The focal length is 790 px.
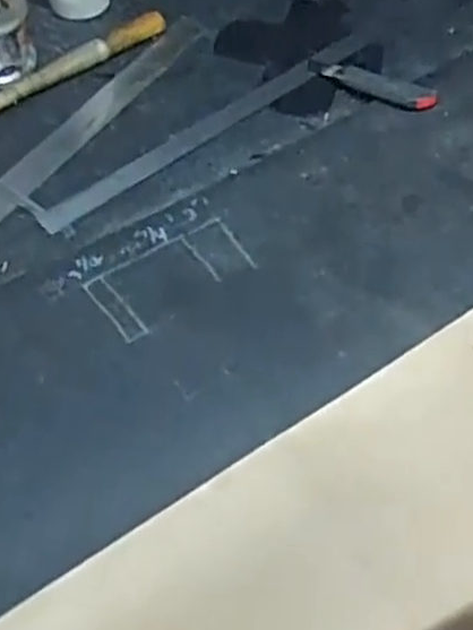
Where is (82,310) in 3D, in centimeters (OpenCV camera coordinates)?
(-14.6, -0.5, 76.1)

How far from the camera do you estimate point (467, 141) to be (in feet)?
2.920

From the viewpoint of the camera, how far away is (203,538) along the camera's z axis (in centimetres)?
64.5

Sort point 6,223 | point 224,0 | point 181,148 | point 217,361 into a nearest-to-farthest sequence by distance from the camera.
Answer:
1. point 217,361
2. point 6,223
3. point 181,148
4. point 224,0

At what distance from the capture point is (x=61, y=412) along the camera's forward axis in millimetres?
740

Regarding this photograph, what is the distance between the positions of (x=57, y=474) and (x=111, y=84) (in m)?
0.478

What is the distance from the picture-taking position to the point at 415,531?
0.661 metres

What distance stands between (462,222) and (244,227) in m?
0.229

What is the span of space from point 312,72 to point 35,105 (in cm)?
34.0

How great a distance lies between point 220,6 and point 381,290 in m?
0.473

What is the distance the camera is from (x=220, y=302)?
769 mm

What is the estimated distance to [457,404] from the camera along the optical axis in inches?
27.84

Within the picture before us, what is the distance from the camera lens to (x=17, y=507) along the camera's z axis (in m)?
0.715

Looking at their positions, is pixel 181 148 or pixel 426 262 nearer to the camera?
pixel 426 262

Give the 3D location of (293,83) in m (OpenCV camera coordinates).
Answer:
(0.071, -0.289, 0.966)

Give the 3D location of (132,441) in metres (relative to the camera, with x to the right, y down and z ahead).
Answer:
(-0.093, 0.113, 0.730)

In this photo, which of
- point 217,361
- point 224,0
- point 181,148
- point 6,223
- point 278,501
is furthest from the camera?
point 224,0

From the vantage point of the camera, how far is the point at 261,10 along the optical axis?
1032 mm

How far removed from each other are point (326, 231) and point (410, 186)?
10.7cm

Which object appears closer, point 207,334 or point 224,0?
point 207,334

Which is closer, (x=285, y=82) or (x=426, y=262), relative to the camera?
(x=426, y=262)

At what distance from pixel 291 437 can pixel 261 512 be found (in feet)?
0.216

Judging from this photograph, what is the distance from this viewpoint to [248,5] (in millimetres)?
1033
